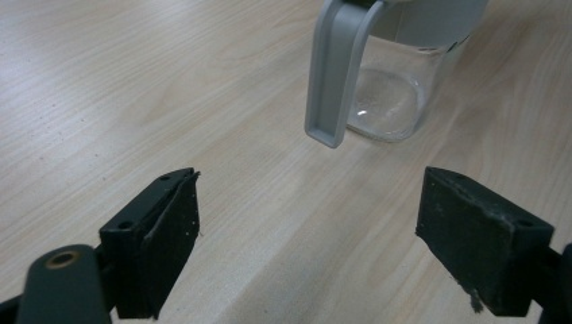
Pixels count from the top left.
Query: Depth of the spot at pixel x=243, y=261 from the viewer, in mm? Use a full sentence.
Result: The spot at pixel x=243, y=261 sits 145 millimetres from the camera.
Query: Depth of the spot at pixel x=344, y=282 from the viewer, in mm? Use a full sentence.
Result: The spot at pixel x=344, y=282 sits 138 millimetres from the camera.
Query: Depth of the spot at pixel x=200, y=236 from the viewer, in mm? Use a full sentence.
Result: The spot at pixel x=200, y=236 sits 154 millimetres from the camera.
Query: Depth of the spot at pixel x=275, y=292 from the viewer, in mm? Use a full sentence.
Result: The spot at pixel x=275, y=292 sits 136 millimetres from the camera.
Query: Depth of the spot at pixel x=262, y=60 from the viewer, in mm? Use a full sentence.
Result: The spot at pixel x=262, y=60 sits 250 millimetres from the camera.
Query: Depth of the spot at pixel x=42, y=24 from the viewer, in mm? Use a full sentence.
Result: The spot at pixel x=42, y=24 sits 298 millimetres from the camera.
